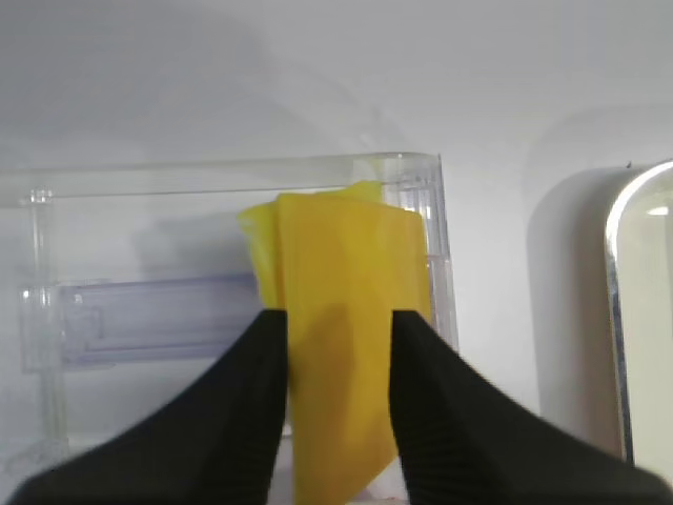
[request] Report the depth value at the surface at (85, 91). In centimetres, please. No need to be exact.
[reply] 23 centimetres
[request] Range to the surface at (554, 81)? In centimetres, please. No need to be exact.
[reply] 21 centimetres
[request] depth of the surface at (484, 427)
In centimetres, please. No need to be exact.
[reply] 7 centimetres
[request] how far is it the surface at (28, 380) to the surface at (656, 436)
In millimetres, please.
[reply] 262 millimetres
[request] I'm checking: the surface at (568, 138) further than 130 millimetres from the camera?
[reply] Yes
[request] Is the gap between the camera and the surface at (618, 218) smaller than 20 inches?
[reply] Yes
